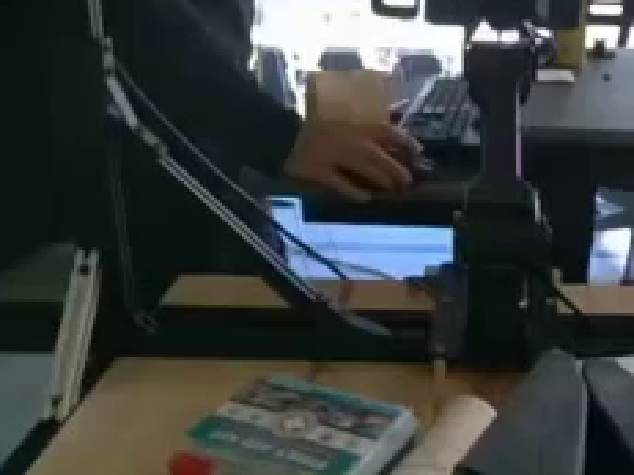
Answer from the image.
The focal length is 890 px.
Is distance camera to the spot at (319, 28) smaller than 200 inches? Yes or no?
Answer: yes
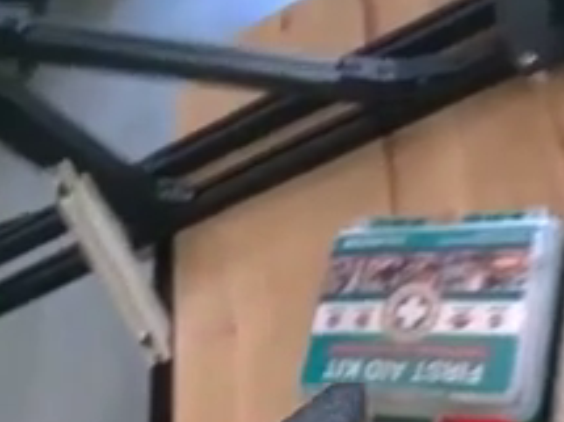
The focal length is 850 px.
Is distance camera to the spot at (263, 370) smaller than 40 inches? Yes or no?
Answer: yes
